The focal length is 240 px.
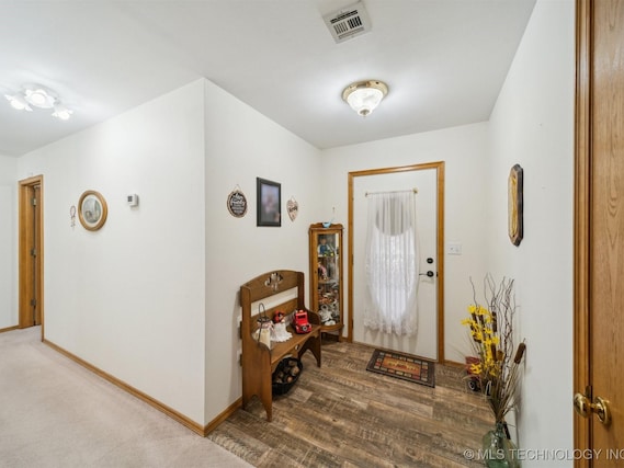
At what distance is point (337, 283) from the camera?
3099 millimetres

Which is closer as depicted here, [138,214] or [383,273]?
[138,214]

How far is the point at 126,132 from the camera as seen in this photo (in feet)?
7.04

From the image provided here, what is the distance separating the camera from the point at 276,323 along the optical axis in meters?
2.23

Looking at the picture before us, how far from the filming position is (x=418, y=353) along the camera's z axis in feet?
8.84

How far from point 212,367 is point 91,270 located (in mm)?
1762

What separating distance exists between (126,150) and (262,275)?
64.5 inches

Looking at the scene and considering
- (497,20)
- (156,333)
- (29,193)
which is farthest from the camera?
(29,193)

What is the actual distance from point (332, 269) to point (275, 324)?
1.16m

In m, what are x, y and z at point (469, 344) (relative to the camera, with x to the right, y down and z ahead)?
(1.64, 1.15, 2.47)

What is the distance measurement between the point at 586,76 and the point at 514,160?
33.8 inches

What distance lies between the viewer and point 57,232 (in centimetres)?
281

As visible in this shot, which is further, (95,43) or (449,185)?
(449,185)

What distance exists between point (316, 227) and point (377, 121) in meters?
1.36

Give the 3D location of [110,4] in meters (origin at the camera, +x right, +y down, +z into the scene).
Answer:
(-0.98, -1.12, 1.17)

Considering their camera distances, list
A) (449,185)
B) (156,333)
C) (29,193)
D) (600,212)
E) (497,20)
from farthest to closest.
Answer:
(29,193) > (449,185) > (156,333) > (497,20) > (600,212)

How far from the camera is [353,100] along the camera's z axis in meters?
1.84

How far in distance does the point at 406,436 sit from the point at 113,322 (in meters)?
2.64

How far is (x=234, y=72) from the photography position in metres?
1.67

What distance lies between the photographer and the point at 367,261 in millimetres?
2930

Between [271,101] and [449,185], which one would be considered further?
[449,185]

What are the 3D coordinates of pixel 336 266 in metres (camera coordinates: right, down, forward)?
(0.32, 0.43, 3.10)

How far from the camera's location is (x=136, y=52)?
1.48 metres
